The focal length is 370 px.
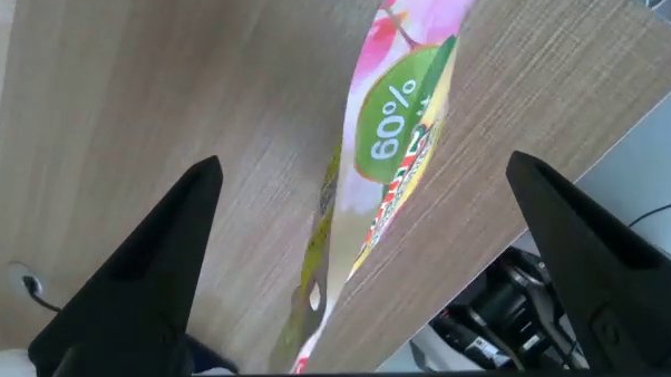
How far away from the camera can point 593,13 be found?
0.715 ft

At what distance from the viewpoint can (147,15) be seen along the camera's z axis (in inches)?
12.23

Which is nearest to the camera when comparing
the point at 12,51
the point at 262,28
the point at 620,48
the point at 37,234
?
the point at 620,48

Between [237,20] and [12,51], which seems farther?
[12,51]

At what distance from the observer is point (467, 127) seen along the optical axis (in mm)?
259

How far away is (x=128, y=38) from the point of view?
323 millimetres

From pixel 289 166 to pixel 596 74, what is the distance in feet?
0.744

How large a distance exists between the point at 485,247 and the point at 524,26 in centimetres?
15.7

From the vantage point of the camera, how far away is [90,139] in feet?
1.216

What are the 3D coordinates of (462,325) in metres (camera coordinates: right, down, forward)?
(0.314, 0.339, 0.903)

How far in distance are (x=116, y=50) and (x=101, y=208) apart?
0.169 m

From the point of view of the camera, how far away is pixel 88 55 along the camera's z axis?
0.342 m

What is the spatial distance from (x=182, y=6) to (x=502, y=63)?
0.254 m

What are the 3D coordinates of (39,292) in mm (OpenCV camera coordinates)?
(-391, 138, 477)

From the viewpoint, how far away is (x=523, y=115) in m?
0.246

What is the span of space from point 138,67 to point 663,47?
1.281ft

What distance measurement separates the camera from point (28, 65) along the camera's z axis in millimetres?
368

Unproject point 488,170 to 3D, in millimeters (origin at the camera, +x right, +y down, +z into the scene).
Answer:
(111, -13, 263)

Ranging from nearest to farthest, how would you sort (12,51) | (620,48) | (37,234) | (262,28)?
(620,48) < (262,28) < (12,51) < (37,234)

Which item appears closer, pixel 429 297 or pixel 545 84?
pixel 545 84

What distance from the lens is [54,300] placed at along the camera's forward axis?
46.9 centimetres

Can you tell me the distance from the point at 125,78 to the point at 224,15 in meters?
0.123

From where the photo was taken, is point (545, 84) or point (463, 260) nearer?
point (545, 84)
